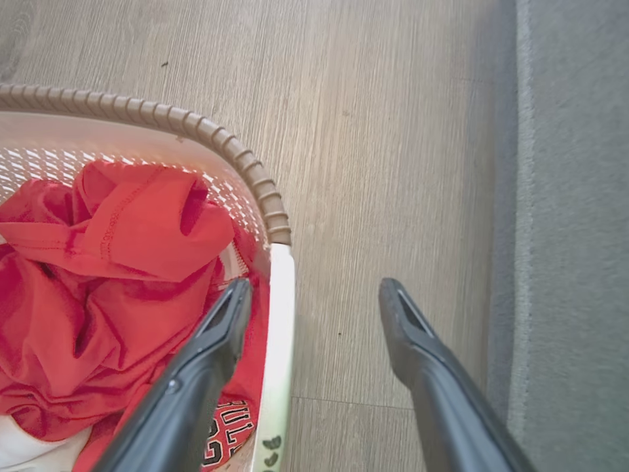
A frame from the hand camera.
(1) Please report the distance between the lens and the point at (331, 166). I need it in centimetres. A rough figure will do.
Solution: Somewhere near 30 cm.
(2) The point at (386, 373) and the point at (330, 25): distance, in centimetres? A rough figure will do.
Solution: They're about 34 cm apart.
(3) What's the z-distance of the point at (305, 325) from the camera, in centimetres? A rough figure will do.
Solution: Roughly 28 cm.
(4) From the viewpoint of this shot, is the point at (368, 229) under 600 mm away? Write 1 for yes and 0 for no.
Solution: 1
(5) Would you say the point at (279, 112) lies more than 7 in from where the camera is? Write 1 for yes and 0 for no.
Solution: 1
